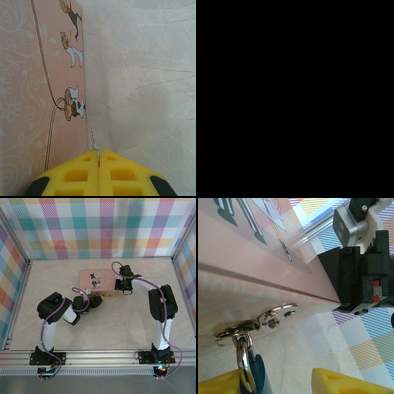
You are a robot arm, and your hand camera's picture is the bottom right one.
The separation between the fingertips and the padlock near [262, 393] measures 20 mm.
